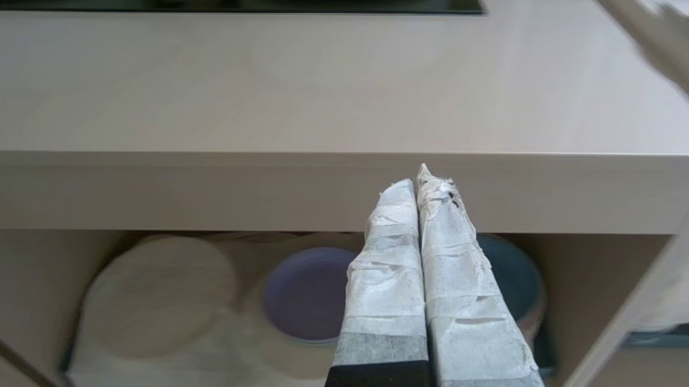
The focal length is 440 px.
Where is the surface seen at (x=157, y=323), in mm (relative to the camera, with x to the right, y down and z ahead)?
(-297, 209, 713)

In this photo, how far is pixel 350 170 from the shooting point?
1.134ft

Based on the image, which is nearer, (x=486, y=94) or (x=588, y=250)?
(x=486, y=94)

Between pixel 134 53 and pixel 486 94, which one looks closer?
pixel 486 94

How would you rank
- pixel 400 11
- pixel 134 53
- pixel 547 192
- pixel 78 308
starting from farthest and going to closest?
pixel 78 308 > pixel 400 11 > pixel 134 53 > pixel 547 192

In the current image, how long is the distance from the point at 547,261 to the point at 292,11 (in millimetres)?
539

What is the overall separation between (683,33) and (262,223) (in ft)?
1.469

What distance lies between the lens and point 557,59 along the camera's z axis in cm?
42.7

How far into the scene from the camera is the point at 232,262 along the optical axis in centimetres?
79.1

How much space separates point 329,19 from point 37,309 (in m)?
0.580

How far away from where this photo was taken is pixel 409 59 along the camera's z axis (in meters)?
0.434

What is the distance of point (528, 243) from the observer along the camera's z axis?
780 mm

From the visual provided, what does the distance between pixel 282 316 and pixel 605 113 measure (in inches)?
20.90

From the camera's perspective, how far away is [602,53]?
431 mm

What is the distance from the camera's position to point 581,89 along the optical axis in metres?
0.386

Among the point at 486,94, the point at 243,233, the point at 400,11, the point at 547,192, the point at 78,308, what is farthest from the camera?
the point at 243,233

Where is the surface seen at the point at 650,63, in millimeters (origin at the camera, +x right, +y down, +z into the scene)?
(305, -130, 414)

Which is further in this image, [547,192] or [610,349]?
[610,349]

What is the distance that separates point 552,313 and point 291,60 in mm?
551

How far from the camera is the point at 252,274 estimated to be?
0.774 metres

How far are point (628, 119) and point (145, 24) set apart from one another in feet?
1.649

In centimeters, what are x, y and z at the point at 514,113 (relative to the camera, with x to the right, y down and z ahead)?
(14.4, -6.8, 36.2)

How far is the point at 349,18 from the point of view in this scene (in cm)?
50.6
